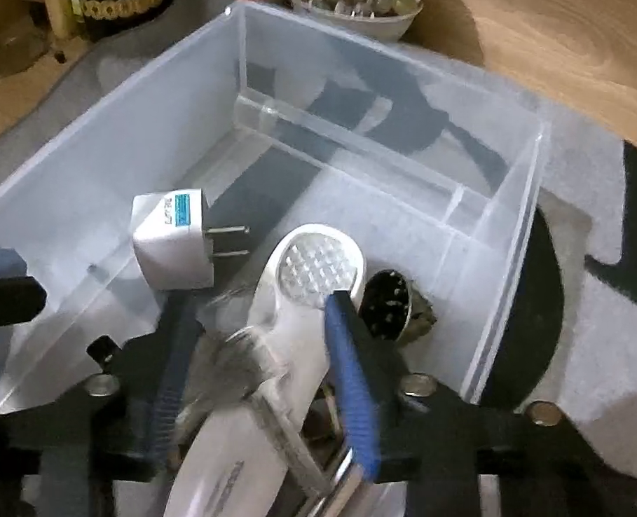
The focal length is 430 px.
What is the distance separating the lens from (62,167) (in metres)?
0.138

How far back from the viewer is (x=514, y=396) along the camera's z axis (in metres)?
0.179

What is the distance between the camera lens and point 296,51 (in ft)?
0.647

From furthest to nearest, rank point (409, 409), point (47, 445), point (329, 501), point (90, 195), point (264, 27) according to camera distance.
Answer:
point (264, 27), point (90, 195), point (329, 501), point (409, 409), point (47, 445)

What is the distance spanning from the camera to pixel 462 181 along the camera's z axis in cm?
21.1

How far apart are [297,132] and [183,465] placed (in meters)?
0.181

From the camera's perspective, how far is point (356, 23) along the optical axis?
0.863 feet

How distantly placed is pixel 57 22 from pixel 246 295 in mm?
310

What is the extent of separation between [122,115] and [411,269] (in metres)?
0.148

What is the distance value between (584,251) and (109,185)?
0.259 metres

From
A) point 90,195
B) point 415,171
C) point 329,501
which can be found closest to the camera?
point 329,501

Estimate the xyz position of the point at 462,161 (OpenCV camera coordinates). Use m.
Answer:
(0.072, -0.046, 0.202)

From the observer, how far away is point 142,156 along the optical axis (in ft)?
0.594

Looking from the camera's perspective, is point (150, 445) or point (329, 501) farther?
point (329, 501)

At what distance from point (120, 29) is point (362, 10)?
170 mm

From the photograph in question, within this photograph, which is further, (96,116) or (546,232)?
(546,232)

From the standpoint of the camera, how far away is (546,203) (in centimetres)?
24.1

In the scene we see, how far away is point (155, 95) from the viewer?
0.167m

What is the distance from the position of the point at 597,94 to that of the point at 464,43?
129 millimetres

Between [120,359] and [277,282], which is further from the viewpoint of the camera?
[277,282]

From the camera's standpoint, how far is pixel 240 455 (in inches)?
4.97

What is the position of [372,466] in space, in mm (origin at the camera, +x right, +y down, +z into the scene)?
(11, 38, 73)

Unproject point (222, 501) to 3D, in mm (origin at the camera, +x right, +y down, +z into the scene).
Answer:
(-27, 78, 120)
